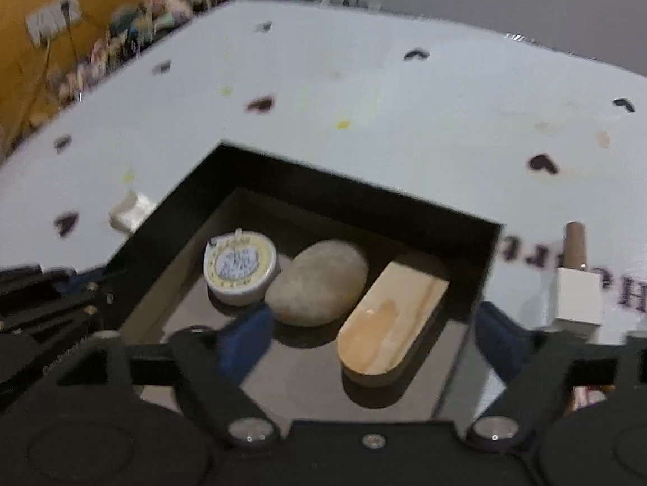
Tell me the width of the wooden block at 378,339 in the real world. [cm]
I'd say 4.1 cm.
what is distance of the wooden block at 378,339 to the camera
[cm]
Maybe 21.8 cm.
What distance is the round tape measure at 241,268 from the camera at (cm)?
Close to 26.1 cm.
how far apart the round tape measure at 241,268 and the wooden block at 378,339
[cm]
Close to 10.4 cm.
